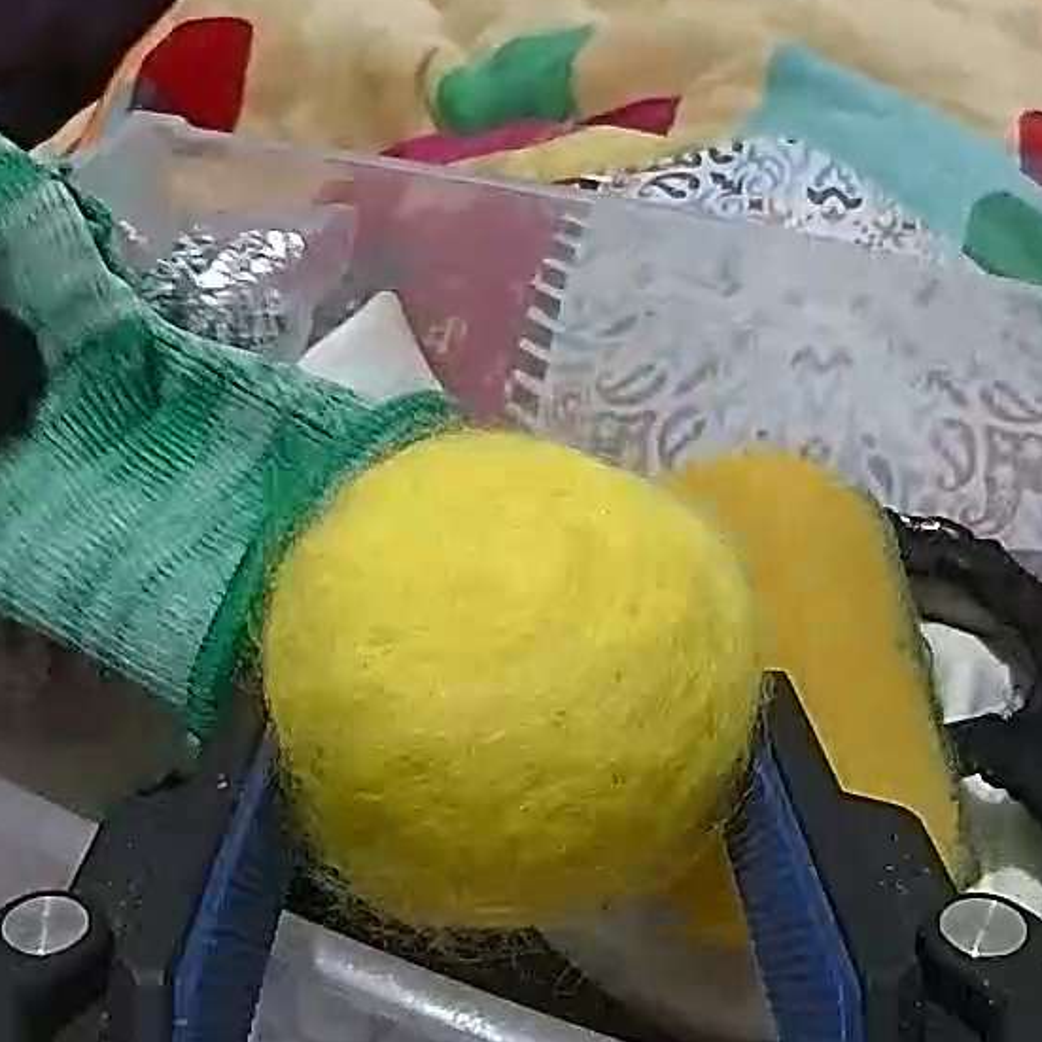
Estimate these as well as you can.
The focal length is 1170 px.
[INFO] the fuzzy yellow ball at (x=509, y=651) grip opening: 4 cm
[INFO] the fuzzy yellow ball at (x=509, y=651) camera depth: 9 cm
